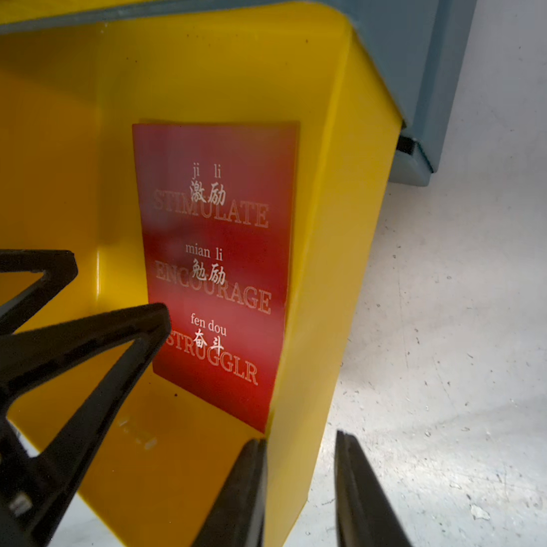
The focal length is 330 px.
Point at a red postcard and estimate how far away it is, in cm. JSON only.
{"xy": [213, 174], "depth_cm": 16.3}
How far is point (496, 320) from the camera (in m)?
0.176
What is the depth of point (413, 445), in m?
0.195
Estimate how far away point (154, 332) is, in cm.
14.4
